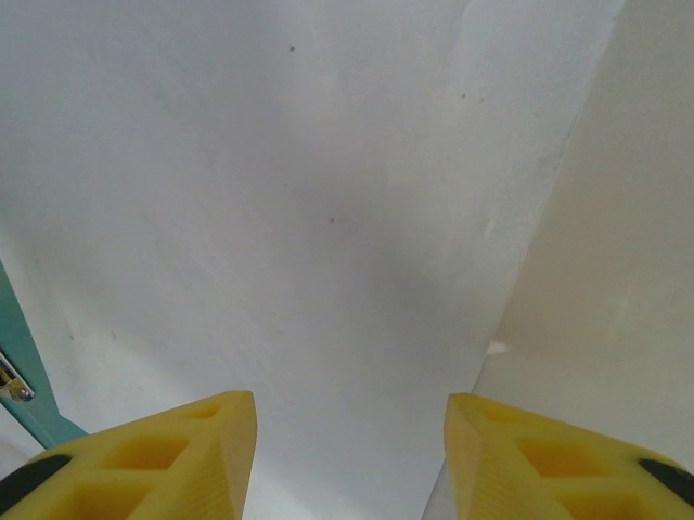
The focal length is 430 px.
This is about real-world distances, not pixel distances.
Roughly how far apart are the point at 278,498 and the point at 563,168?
0.577 feet

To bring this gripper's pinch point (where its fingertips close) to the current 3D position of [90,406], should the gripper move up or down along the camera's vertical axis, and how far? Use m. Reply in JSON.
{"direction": "down", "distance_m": 0.048}

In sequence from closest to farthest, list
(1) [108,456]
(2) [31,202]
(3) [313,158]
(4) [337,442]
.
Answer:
(1) [108,456], (3) [313,158], (4) [337,442], (2) [31,202]

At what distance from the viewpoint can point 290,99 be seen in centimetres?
9.7

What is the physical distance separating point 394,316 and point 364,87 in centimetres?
5.7

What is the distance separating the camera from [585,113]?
7.3 centimetres

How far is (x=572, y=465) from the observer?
6.9cm

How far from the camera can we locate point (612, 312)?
86mm

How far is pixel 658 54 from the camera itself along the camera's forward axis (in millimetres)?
66

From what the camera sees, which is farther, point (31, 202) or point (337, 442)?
point (31, 202)

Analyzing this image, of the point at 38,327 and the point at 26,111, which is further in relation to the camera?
the point at 38,327

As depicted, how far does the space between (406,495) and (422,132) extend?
0.120m

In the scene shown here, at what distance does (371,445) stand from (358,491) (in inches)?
1.12

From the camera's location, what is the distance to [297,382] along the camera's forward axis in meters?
0.142

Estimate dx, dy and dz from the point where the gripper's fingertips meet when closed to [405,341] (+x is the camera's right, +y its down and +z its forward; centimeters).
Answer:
(1.5, -1.2, 2.0)

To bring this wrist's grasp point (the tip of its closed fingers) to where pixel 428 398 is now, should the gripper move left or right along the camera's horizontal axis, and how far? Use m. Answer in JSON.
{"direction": "right", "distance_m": 0.022}

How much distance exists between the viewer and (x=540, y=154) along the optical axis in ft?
0.260

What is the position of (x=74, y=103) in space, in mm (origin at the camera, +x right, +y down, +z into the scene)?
(-84, -49, 131)

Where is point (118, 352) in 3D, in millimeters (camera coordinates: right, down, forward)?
(-102, 42, 192)

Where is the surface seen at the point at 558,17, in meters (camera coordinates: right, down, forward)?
(0.035, -0.040, 0.069)

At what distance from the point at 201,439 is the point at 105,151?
0.106 m

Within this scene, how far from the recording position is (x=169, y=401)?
0.624 feet

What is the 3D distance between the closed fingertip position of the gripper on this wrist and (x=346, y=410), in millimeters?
46

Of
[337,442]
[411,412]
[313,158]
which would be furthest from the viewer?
[337,442]

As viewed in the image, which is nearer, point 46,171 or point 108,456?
point 108,456

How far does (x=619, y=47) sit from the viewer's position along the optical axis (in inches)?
2.65
